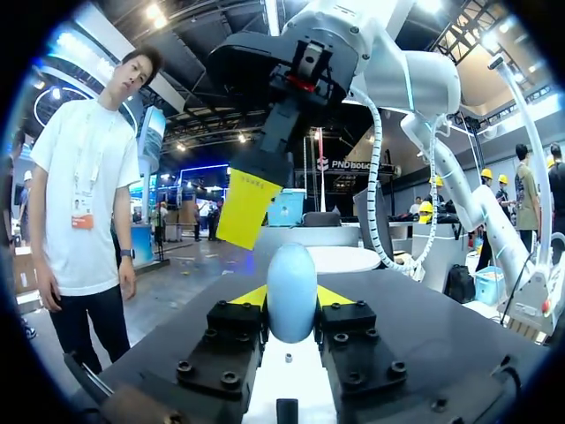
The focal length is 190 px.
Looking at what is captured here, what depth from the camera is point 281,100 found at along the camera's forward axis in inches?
3.67

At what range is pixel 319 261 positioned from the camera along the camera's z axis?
926 millimetres

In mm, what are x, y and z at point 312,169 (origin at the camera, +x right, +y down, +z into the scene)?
(585, -1308, 5043)

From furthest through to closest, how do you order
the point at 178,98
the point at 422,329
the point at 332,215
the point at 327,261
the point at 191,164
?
the point at 191,164, the point at 178,98, the point at 332,215, the point at 327,261, the point at 422,329

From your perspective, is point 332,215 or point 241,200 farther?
point 332,215

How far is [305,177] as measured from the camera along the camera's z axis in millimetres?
5035

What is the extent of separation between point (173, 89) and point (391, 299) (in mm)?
4252

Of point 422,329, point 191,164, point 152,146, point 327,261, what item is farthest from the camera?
point 191,164

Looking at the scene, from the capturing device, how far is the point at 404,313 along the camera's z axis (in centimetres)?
31.0

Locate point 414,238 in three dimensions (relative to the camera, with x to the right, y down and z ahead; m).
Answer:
(1.463, 0.259, 1.846)

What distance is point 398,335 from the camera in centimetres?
23.9

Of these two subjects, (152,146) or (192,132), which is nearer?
(152,146)

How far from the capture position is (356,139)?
18.832 ft

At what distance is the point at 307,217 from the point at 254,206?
1355 millimetres

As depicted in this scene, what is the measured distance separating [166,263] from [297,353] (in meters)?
3.48

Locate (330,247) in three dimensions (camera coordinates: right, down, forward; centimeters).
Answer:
(29.0, 23.1, 133.0)

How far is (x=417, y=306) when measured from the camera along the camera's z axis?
0.32 meters

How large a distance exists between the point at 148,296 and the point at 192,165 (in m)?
5.19

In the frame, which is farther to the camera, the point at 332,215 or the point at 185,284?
the point at 185,284

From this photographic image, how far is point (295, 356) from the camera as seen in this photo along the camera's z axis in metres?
0.22

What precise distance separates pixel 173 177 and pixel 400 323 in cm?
701.2

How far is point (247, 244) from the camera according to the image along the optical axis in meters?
0.10

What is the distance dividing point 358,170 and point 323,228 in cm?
436.5
